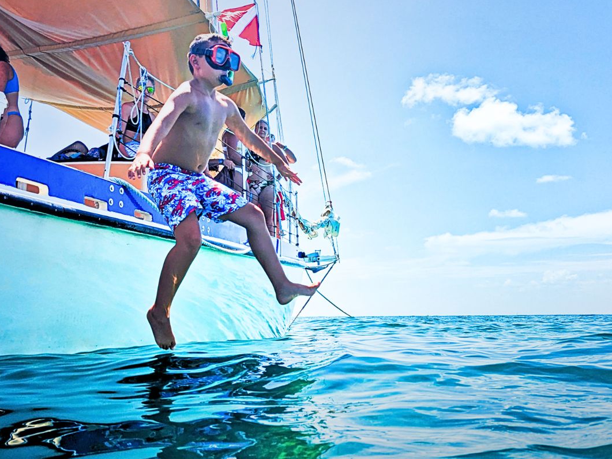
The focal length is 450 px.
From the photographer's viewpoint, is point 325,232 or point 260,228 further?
point 325,232

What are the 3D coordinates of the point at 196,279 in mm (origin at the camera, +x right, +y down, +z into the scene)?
(-900, 415, 3713)

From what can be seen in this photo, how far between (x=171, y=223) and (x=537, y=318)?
1843 centimetres

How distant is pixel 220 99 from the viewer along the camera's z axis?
2.90m

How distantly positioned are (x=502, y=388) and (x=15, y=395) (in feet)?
5.98

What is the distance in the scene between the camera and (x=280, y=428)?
1.21 m

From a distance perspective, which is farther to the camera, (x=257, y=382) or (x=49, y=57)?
(x=49, y=57)

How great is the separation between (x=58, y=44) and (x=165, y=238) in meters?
4.48

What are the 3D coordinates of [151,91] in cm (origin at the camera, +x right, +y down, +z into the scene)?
(-132, -118, 384)

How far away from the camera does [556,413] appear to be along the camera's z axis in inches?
56.0

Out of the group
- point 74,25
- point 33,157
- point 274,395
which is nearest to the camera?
point 274,395

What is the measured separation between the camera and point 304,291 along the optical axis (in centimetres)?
274

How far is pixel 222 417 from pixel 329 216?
19.0ft

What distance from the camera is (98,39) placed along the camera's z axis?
6.07 meters

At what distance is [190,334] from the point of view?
11.9ft

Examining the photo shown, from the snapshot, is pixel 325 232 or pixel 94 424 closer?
pixel 94 424

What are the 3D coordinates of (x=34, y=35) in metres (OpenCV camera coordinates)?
(-3.66, -2.61, 6.01)

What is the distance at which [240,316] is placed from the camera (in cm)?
448

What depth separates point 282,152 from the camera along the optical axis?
130 inches

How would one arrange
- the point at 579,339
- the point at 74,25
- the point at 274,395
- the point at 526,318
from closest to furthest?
the point at 274,395 < the point at 579,339 < the point at 74,25 < the point at 526,318

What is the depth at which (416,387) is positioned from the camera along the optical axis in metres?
1.83

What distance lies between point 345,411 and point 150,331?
2.21 metres

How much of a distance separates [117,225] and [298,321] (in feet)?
32.2
